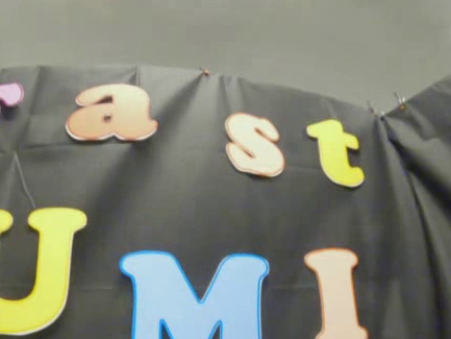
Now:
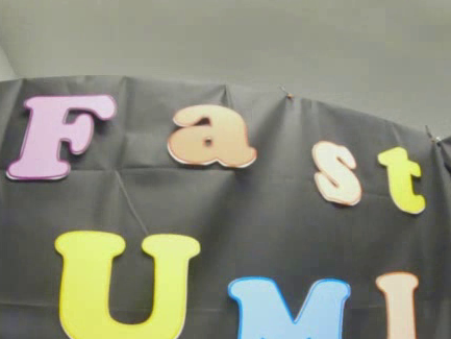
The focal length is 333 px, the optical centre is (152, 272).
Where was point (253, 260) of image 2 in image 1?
[152, 234]
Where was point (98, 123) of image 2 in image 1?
[5, 109]
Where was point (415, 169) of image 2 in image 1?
[351, 141]
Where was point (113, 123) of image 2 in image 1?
[19, 109]
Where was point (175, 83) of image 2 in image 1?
[86, 69]
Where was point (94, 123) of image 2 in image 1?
[1, 110]
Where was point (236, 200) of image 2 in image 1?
[135, 174]
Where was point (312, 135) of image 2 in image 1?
[229, 109]
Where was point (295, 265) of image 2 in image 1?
[201, 240]
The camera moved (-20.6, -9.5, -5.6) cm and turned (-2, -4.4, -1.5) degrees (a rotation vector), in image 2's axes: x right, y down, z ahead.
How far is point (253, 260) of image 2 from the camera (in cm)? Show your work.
Same point in image 1: (152, 234)
Lens distortion: too large to triangulate
Estimated depth ≈ 83.5 cm
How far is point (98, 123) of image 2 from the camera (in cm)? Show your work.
Same point in image 1: (5, 109)
Lens distortion: too large to triangulate
Estimated depth ≈ 91.5 cm
